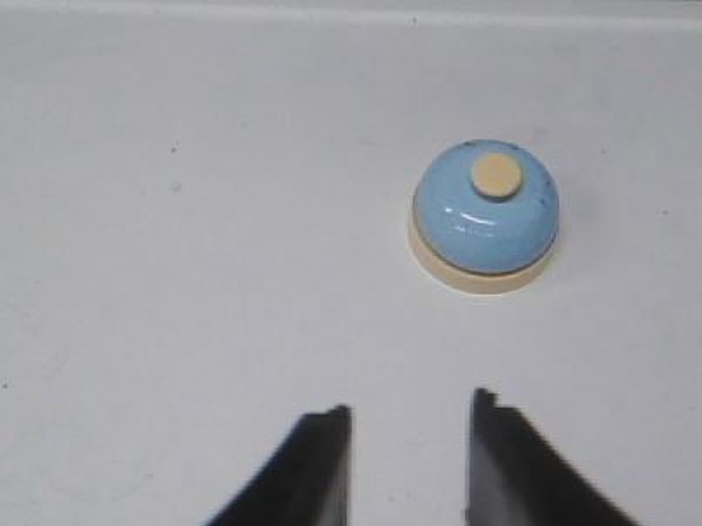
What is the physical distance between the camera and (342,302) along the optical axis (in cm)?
34.8

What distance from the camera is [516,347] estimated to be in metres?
0.338

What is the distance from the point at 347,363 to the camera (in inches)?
13.21

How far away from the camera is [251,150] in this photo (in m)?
0.381

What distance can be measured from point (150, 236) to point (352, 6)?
15.4 cm

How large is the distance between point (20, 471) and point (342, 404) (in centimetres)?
11.8

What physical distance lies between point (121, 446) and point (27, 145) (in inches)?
5.67

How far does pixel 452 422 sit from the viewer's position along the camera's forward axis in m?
0.324

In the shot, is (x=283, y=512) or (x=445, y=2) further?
(x=445, y=2)

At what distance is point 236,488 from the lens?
12.37 inches

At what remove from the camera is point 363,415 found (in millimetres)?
326

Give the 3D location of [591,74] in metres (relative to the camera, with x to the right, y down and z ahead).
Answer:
(0.114, -0.090, 0.401)

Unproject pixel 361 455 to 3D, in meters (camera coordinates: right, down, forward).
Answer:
(0.004, 0.072, 0.319)

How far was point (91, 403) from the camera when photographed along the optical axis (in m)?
0.329

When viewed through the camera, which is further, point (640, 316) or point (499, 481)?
point (640, 316)

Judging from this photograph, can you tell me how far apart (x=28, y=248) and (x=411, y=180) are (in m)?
0.161

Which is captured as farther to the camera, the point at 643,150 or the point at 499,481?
the point at 643,150

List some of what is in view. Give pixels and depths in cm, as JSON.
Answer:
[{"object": "bell", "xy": [485, 216], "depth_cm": 32.6}, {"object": "white table", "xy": [108, 237], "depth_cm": 36.1}]
